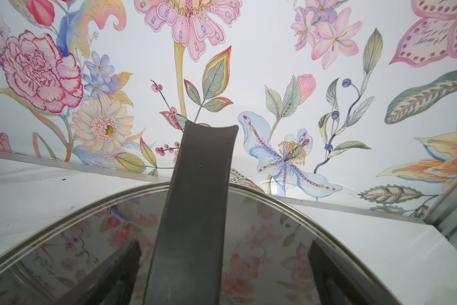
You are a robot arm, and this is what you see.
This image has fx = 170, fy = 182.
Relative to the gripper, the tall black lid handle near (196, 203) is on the left.
